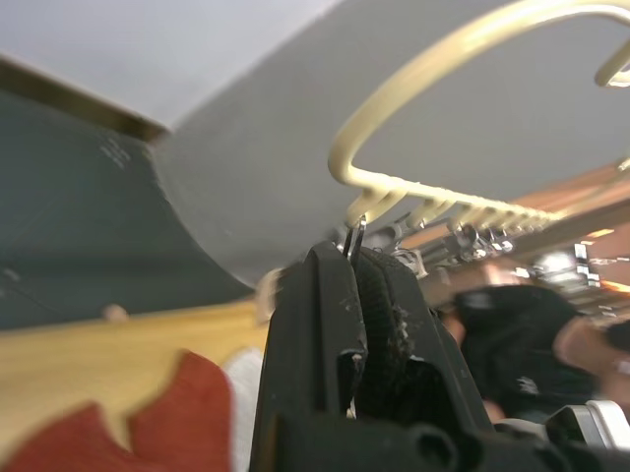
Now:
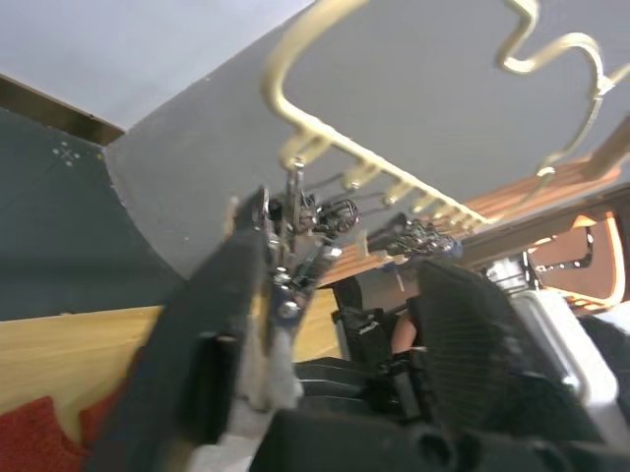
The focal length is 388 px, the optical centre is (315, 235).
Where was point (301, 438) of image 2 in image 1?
on the gripper
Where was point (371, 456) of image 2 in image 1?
on the gripper
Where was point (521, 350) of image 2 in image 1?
on the gripper
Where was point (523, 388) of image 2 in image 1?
on the gripper
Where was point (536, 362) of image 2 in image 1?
on the gripper
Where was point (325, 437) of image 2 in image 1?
on the gripper
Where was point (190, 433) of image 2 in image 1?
on the gripper
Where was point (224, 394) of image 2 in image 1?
on the gripper
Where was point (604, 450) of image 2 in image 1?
on the gripper
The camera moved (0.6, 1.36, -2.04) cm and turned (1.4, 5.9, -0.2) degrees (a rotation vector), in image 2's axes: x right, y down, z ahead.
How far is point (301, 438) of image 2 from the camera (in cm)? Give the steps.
Same point in image 1: it moves with the camera, so can't triangulate
Depth by eye ≈ 4.2 cm
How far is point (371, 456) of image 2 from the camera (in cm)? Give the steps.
Same point in image 1: it moves with the camera, so can't triangulate
Depth by eye ≈ 4.4 cm
